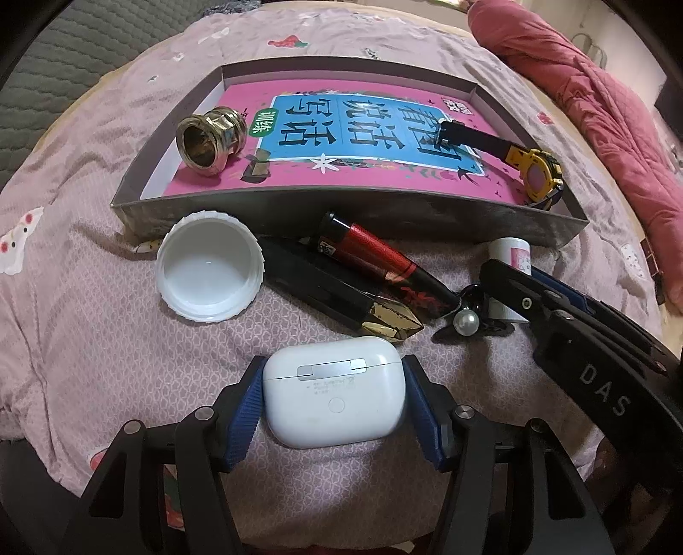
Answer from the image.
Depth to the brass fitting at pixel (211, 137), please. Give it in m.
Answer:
Around 0.114 metres.
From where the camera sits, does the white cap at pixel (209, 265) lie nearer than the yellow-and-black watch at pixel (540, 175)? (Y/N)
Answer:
Y.
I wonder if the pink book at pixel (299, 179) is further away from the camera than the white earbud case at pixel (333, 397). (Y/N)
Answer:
Y.
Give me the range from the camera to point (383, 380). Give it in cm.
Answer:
Around 9.7 centimetres.
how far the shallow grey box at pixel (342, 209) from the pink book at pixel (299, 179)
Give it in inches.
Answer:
Around 1.9 inches.
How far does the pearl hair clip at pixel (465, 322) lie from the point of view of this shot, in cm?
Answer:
Around 11.9 centimetres.
